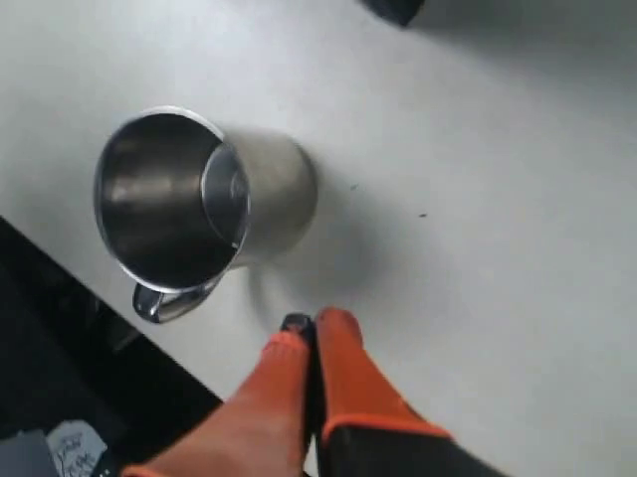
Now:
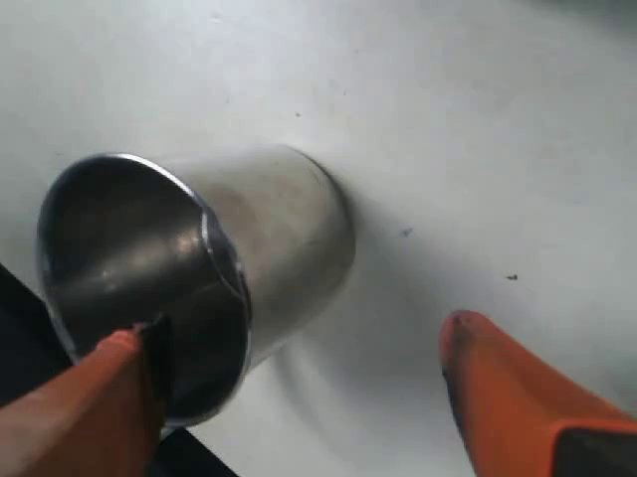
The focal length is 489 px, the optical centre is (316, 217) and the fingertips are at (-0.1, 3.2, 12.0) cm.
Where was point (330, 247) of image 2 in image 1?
[301, 194]
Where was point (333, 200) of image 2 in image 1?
[304, 165]
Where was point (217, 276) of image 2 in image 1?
[205, 216]
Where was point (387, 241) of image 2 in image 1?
[340, 194]
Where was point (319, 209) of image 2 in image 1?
[296, 169]
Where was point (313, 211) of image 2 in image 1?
[292, 169]
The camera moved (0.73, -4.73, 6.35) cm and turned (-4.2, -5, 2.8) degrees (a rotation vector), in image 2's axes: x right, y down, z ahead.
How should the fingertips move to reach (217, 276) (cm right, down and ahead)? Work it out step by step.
Match in image 1: (205, 216)
Lens distortion: small
With the camera's turn undone = (205, 216) rotated by (4.2, 5, -2.8) degrees = (248, 185)
Disparity in y = 185 − 276 = -91 px
Pixels from centre = 185 − 217 = -32 px
Depth = (focal length × move down − pixels from centre × move ahead) ÷ disparity = (489 × (-4.73) − (-32) × 6.35) ÷ (-91) = (-2312.97 − (-203.2)) ÷ (-91) = -2109.77 ÷ (-91) = 23.2 cm
Right of the camera = (x − centre x) × depth ÷ focal length = (217 − 316) × 23.2 ÷ 489 = -4.7 cm
Down from the camera = (y − centre y) × depth ÷ focal length = (276 − 217) × 23.2 ÷ 489 = 2.8 cm
From the fingertips = (right, down, depth) − fingertips = (-4.7, 2.8, 23.2) − (-0.1, 3.2, 12.0) = (-4.6, -0.4, 11.2) cm
Between the fingers? no
